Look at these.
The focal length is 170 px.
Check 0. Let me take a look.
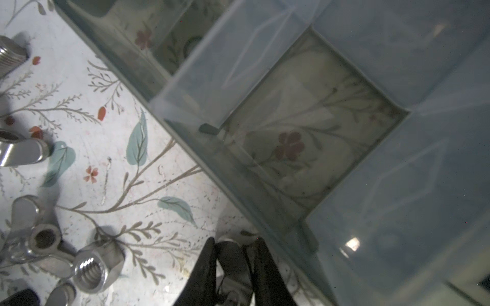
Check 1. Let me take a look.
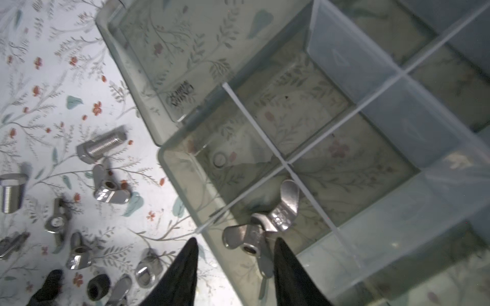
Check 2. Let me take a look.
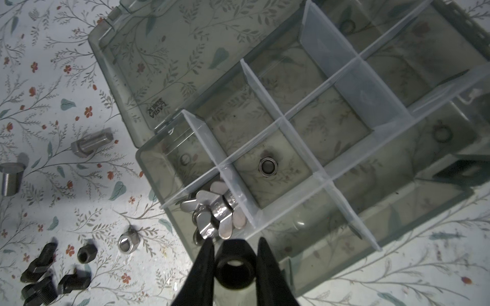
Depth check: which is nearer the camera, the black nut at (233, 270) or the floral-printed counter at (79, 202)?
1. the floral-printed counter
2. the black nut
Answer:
2. the black nut
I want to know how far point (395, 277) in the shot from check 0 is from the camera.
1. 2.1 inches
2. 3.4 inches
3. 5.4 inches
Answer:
2. 3.4 inches
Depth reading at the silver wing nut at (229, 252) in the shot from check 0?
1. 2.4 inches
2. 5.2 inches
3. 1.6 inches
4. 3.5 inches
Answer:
4. 3.5 inches
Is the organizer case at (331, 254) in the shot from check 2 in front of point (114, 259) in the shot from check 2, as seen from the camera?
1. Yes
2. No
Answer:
1. Yes
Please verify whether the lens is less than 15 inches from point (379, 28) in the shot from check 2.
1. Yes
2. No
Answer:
1. Yes
